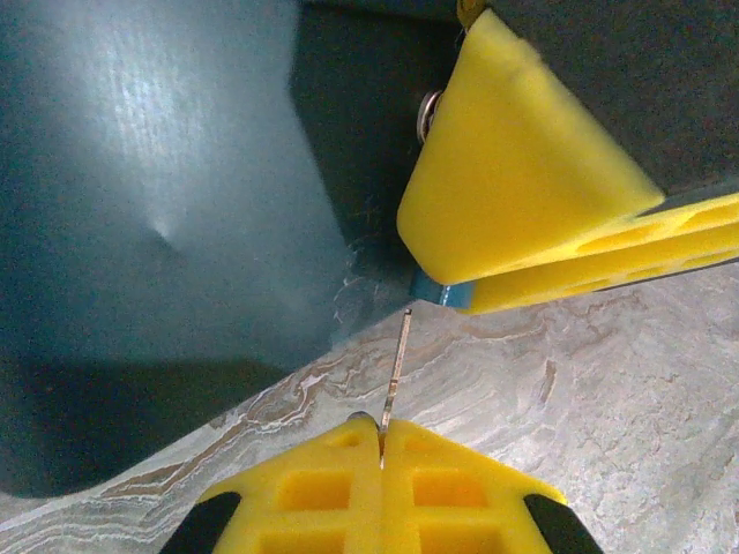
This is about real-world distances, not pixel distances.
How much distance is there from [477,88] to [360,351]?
133mm

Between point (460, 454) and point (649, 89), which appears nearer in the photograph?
point (649, 89)

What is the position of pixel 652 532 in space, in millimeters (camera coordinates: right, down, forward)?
(120, 110, 194)

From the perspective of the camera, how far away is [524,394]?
205 millimetres

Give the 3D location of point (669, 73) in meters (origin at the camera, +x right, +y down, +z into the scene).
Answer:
(0.032, -0.022, 0.049)

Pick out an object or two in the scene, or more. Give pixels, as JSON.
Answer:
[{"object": "key", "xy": [398, 358]}]

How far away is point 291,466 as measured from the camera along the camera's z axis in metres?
0.072

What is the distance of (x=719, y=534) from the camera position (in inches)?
8.17

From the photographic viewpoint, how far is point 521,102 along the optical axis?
60mm

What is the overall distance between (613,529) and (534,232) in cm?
18.3

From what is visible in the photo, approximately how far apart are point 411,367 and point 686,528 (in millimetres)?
147

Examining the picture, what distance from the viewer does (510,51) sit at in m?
0.060

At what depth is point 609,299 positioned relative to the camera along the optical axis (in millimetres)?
263

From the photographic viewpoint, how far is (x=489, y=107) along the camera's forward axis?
0.065 metres

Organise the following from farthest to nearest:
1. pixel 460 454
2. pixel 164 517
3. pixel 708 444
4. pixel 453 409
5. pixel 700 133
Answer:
pixel 708 444
pixel 453 409
pixel 164 517
pixel 460 454
pixel 700 133

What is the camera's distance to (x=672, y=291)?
0.294m

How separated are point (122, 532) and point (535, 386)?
0.554 ft

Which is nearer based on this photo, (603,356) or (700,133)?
(700,133)
